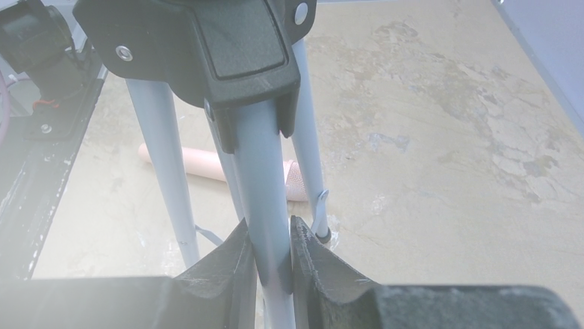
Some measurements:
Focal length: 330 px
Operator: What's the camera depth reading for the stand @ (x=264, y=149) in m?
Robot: Judging by eye, the stand @ (x=264, y=149) is 0.089 metres from the camera.
